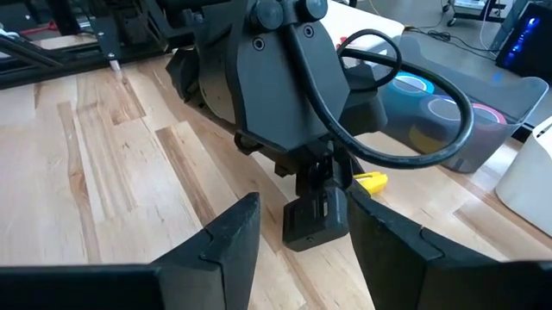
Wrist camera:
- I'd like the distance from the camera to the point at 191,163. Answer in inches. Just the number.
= 13.0
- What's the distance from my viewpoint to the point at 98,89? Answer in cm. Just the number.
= 44.2
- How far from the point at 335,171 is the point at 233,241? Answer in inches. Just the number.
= 7.0
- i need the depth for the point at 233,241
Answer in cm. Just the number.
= 6.7
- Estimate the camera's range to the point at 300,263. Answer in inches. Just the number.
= 9.8
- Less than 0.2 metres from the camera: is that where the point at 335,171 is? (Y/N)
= N
